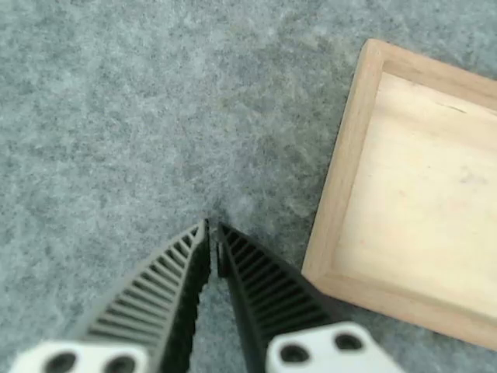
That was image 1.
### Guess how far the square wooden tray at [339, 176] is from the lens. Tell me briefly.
It's 16.1 cm away.

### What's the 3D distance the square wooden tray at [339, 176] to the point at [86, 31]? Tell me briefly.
The distance is about 14.3 cm.

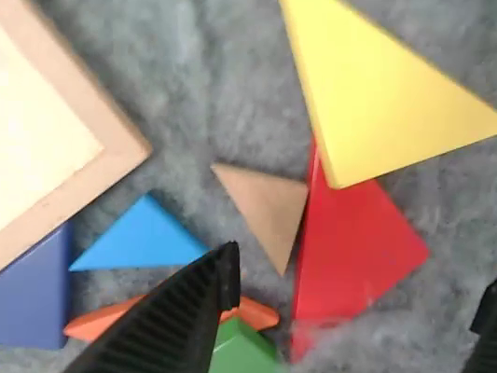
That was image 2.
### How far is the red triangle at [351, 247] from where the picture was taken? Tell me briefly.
About 15.3 cm.

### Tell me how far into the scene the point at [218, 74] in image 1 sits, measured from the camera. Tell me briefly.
I'd estimate 17.4 cm.

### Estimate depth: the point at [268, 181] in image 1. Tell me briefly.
Maybe 16.7 cm.

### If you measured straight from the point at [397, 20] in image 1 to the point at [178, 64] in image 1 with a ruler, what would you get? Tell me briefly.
roughly 11.6 cm

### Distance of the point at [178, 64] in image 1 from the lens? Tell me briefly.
17.4 cm or so.

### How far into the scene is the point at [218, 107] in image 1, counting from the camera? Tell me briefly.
Approximately 17.1 cm.

